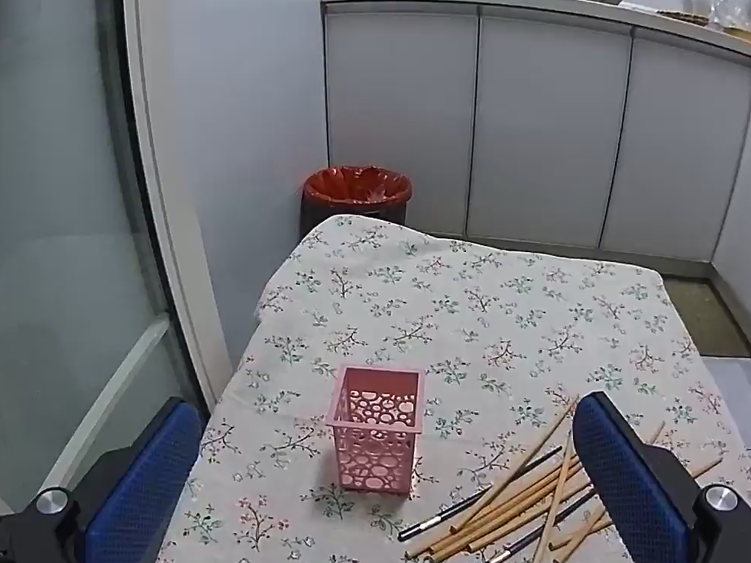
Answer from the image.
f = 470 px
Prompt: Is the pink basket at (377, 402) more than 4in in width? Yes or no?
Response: No.

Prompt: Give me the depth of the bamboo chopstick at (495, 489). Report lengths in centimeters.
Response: 39.8

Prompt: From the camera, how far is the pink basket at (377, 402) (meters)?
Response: 0.434

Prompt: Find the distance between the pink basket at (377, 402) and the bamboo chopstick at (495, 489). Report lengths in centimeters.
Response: 14.0

